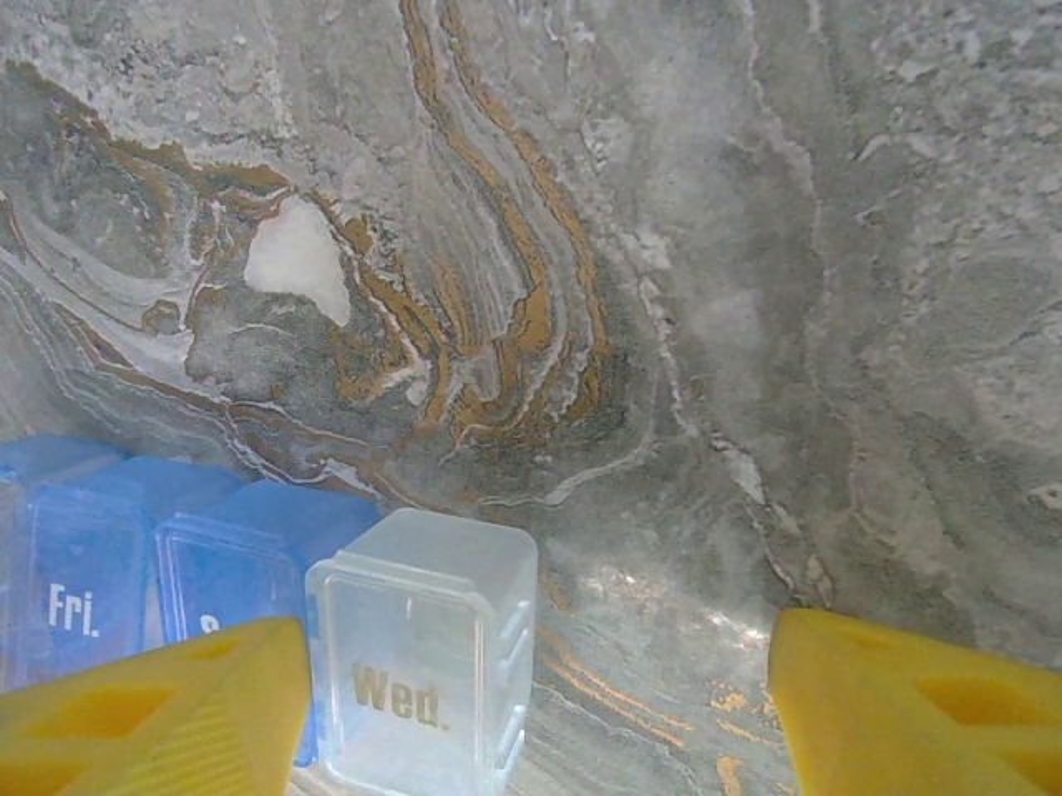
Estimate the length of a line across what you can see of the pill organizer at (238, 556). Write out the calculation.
Actual span ≈ 3.1 cm
Edge pixels: (158, 570), (352, 541)
Apparent span = √((352 − 158)² + (570 − 541)²) = 196 px
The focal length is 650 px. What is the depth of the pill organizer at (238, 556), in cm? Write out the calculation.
Distance = focal length × actual span / apparent span = 650 × 3.1 / 196 = 10.3 cm
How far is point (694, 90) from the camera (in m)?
0.080
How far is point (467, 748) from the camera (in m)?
0.088
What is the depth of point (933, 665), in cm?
7.2
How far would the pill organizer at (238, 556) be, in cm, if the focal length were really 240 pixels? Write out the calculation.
Distance = focal length × actual span / apparent span = 240 × 3.1 / 196 = 3.8 cm
